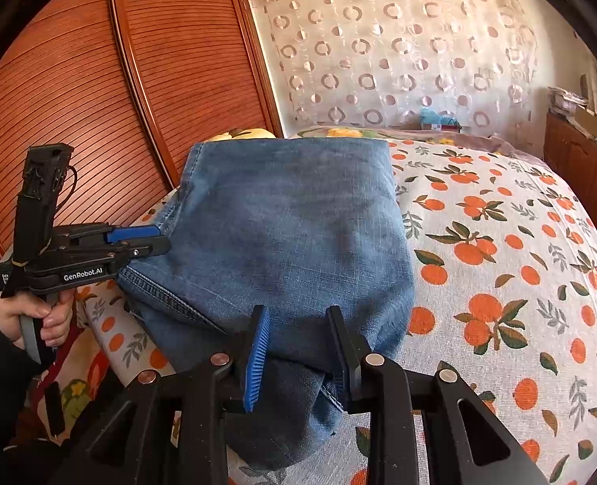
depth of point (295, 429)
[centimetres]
Around 8.6 centimetres
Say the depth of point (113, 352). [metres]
Around 0.160 metres
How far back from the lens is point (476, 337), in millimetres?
Around 114 millimetres
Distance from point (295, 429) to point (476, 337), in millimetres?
Around 115 millimetres
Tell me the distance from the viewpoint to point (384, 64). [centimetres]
Around 143.3 centimetres
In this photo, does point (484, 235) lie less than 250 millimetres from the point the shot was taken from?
Yep
